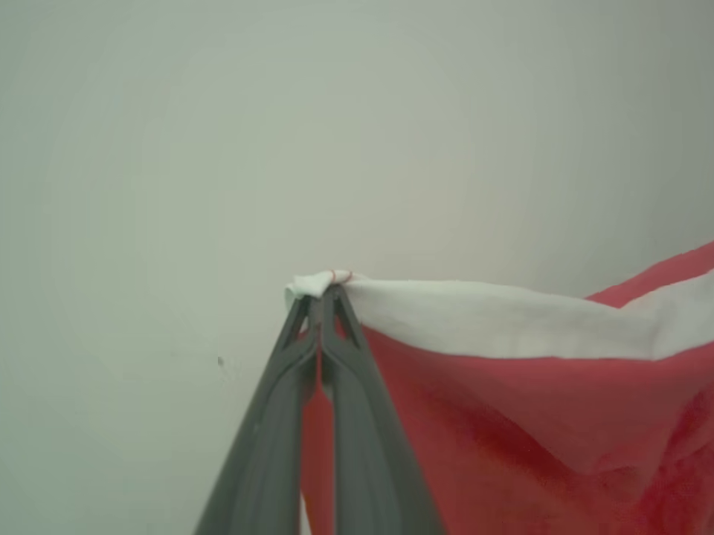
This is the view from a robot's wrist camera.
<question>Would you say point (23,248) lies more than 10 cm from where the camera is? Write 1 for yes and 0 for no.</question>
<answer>1</answer>
